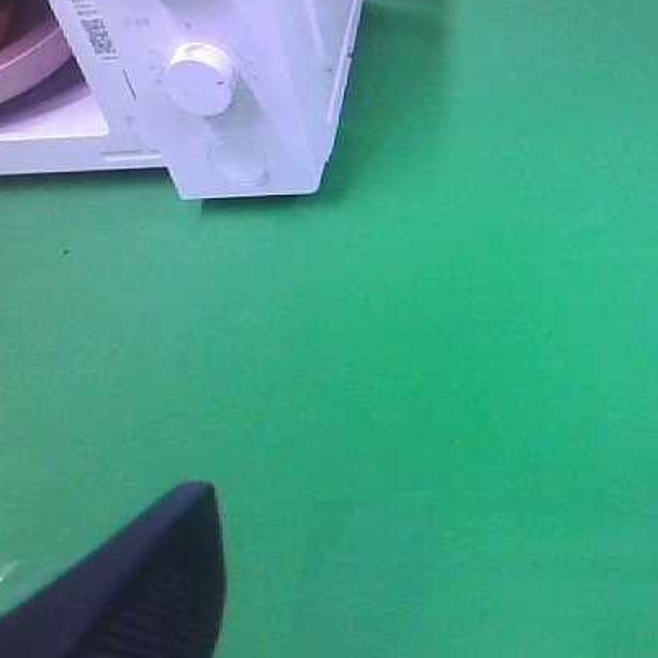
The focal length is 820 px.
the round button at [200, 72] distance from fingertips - 38.9 centimetres.
